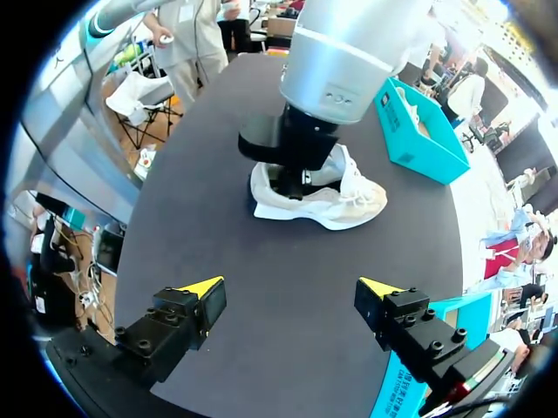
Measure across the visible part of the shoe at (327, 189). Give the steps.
Real size ≈ 23.2 cm
Opposite edges: (254, 207), (369, 179)
Size in pixels = sqrt((369 - 254)^2 + (207 - 179)^2) = 118 px
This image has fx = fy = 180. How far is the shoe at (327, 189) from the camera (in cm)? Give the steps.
Distance = focal length * real size / size in pixels = 180 * 23.2 / 118 = 35.4 cm
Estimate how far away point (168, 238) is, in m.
0.31
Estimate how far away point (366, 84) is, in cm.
12.1
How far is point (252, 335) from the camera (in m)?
0.28
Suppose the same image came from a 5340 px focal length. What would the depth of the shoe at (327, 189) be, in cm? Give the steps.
Distance = focal length * real size / size in pixels = 5340 * 23.2 / 118 = 1049.9 cm
